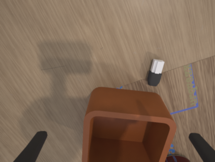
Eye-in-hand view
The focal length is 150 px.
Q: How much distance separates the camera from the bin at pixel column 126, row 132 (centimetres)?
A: The depth is 23.2 centimetres.
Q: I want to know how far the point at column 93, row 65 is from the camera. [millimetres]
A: The camera is 194 millimetres from the point at column 93, row 65.
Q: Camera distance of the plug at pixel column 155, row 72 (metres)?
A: I'd estimate 0.182 metres.
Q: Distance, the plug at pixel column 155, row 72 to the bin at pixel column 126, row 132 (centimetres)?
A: Around 10.6 centimetres, point to point.
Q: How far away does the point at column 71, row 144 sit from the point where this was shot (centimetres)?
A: The point at column 71, row 144 sits about 25.1 centimetres away.
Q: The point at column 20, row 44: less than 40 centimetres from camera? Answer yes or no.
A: Yes.
